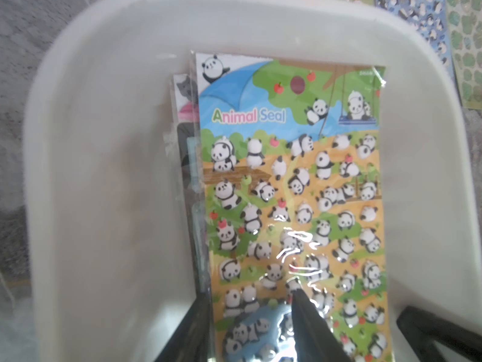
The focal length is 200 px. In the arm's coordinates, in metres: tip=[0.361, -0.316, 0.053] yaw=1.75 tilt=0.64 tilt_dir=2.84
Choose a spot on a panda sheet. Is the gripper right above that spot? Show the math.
Panda sheet: at (290, 120)
Going straight down, the gripper lands at: (252, 298)
Error right in the image: about 0.014 m
Error up in the image: about 0.076 m
Image right, in the arm's axes = (cos(yaw), sin(yaw)) = (cos(1.75), sin(1.75)) = (-0.178, 0.984)
Image up, in the arm's axes = (-sin(yaw), cos(yaw)) = (-0.984, -0.178)
Move = error right * image right + error up * image up = 0.014 * (-0.178, 0.984) + 0.076 * (-0.984, -0.178) = (-0.077, 0.000) m
Target = tip + move = (0.361, -0.316) + (-0.077, 0.000) = (0.284, -0.316) m
Length of the move = sqrt((-0.077)^2 + 0.000^2) = 0.077 m
Lined up (within 0.02 m)? 0.077 >= 0.02, so no
